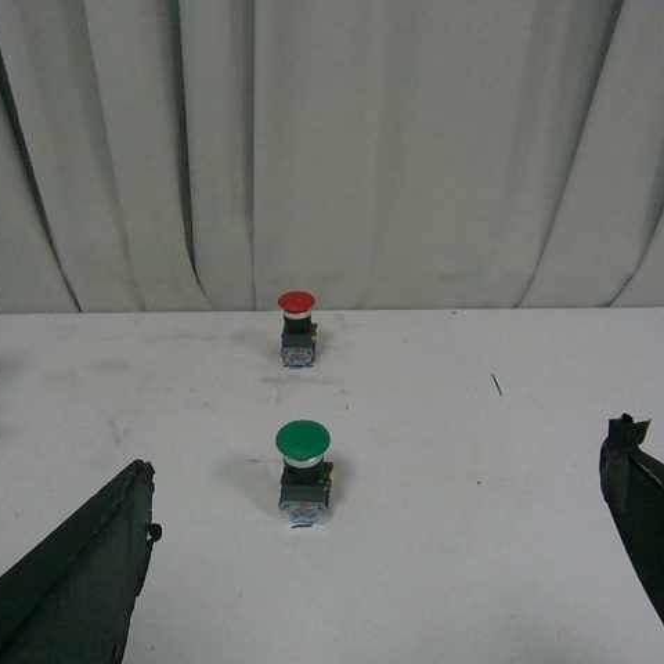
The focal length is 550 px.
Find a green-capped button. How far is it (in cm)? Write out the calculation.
Pixel: (303, 439)
Edge pixels: (277, 441), (329, 441)
Size in the image = 329 - 277 = 52 px
True size ≈ 3.7 cm
Depth = focal length · true size / size in the image = 550 · 3.7 / 52 = 39.1 cm
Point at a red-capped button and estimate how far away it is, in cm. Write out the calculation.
Pixel: (298, 300)
Edge pixels: (278, 302), (314, 302)
Size in the image = 314 - 278 = 36 px
True size ≈ 3.7 cm
Depth = focal length · true size / size in the image = 550 · 3.7 / 36 = 56.5 cm
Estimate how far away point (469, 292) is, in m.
0.689
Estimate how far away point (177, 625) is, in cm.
35.2
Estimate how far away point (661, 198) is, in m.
0.604
